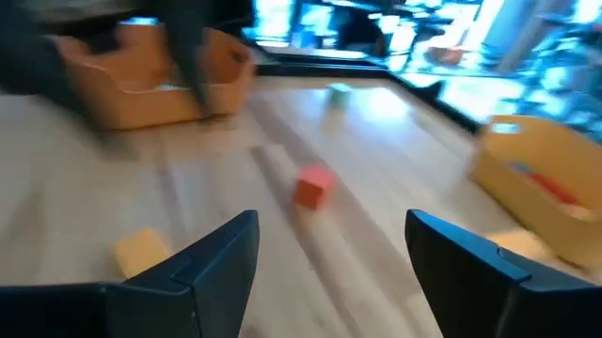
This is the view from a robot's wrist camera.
Input: If the photo were flipped upside down, which of the orange block at pixel [316, 177] or the yellow block at pixel [141, 250] would end up nearer the top edge?
A: the yellow block B: the orange block
Output: A
Input: If this photo were printed on thin paper and held up to a light, would the yellow block at pixel [141, 250] look to the left or right of the orange block at pixel [316, 177] when seen from the front?
A: right B: left
Output: B
Input: If you extend the line from the yellow block at pixel [141, 250] through the orange block at pixel [316, 177] beyond the orange block at pixel [316, 177], does it keep heading left or right horizontally?
A: left B: right
Output: B
Input: Sorting by position in the frame with the highest in the image listed first, which of the orange block at pixel [316, 177] or the yellow block at pixel [141, 250] comes first?
A: the yellow block B: the orange block
Output: B
